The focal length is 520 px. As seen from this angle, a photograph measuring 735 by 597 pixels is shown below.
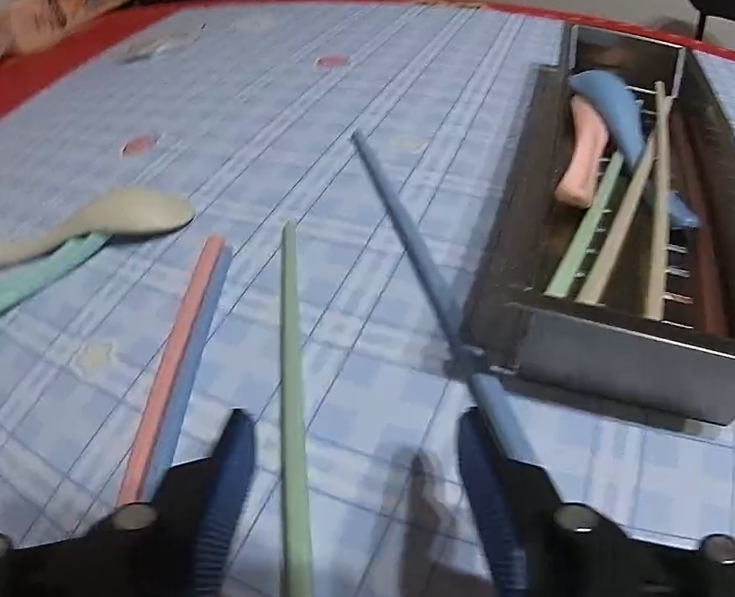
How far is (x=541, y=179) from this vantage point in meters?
0.172

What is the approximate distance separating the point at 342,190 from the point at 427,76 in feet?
0.484

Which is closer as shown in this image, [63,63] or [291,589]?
[291,589]

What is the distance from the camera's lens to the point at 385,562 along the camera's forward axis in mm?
126

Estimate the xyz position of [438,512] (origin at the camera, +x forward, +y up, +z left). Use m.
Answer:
(0.135, -0.060, -0.020)

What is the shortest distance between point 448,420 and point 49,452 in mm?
138

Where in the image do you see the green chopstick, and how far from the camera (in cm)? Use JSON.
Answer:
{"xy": [291, 367], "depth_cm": 17.4}

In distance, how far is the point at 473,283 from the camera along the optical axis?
0.195 metres

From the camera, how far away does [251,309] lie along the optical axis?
0.638 ft

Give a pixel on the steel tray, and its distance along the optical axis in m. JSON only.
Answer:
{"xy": [651, 353], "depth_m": 0.131}

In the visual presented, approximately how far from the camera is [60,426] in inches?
6.30

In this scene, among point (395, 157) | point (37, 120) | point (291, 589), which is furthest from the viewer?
point (37, 120)

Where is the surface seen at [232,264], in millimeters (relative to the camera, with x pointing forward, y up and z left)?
(213, 14, 57)

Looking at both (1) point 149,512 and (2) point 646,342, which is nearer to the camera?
(1) point 149,512

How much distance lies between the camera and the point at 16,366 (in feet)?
0.590

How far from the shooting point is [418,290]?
0.641 ft

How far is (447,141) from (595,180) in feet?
0.276

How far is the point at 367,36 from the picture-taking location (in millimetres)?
410

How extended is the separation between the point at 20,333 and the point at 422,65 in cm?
31.4
